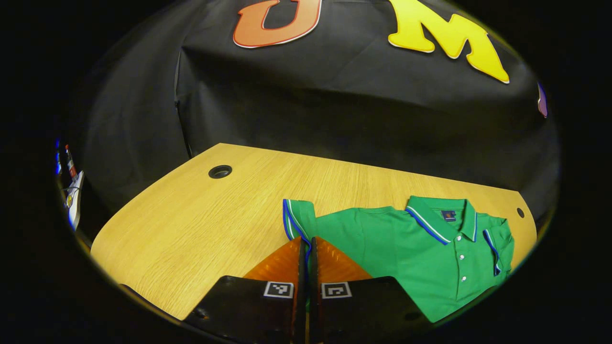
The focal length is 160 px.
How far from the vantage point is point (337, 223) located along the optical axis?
0.186 m

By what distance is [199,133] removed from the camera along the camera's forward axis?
1.606 ft

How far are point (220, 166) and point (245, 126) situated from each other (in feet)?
0.593

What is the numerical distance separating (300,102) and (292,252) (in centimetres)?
35.1

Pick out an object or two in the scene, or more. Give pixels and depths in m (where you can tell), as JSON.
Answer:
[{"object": "collar", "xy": [440, 222]}, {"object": "counter", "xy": [200, 224], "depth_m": 0.170}, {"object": "green shirt", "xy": [411, 253], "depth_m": 0.131}]

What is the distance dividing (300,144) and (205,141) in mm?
403

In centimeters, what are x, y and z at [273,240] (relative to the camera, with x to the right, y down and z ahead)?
(-3.8, 9.0, 16.4)

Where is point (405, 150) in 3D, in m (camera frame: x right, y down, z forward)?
(0.241, -0.064, 0.313)

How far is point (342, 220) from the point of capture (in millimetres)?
190

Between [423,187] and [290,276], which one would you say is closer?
[290,276]

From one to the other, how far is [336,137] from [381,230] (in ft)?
0.862

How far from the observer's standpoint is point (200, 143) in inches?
20.26

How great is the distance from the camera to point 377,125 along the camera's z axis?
305 mm

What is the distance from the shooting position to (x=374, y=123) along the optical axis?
30.5 cm

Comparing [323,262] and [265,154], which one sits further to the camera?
[265,154]

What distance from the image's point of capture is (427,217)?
7.08 inches

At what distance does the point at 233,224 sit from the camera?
0.180m
